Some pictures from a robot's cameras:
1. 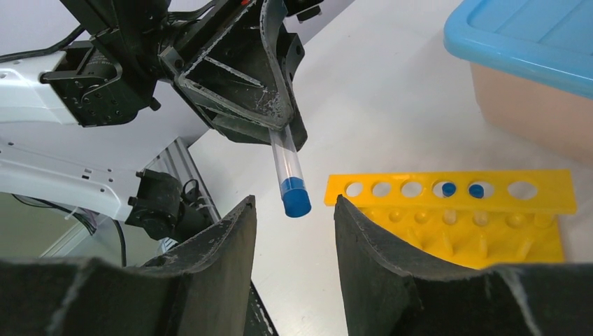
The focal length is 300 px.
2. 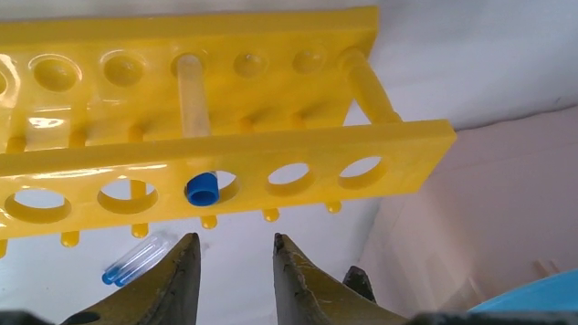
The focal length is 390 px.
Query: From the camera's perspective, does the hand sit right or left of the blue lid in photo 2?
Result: Right.
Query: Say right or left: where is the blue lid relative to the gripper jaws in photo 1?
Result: Right.
